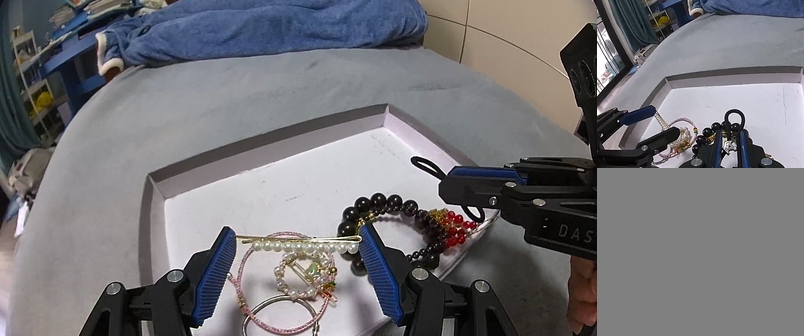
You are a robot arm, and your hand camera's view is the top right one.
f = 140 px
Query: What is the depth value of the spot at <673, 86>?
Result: 0.338 metres
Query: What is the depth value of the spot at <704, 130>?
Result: 0.195 metres
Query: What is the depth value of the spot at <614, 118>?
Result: 0.168 metres
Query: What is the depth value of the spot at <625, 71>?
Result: 1.964 metres
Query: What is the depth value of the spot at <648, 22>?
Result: 1.903 metres
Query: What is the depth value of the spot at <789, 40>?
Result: 0.351 metres
